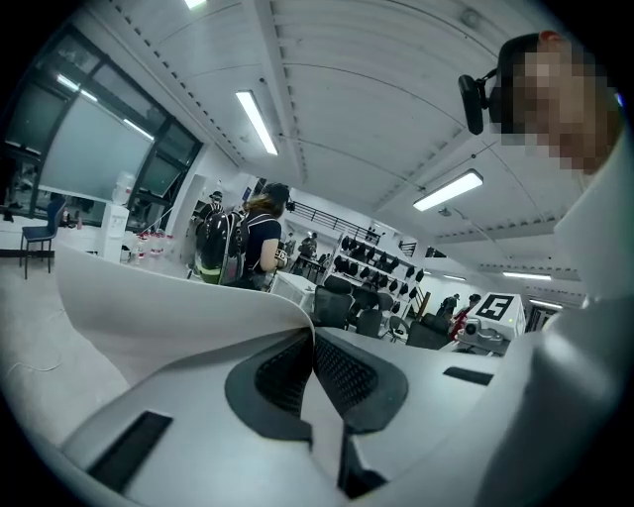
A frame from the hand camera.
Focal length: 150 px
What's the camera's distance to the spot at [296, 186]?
~3.57 m

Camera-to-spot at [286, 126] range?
~1.61 m

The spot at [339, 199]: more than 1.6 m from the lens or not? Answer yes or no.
yes

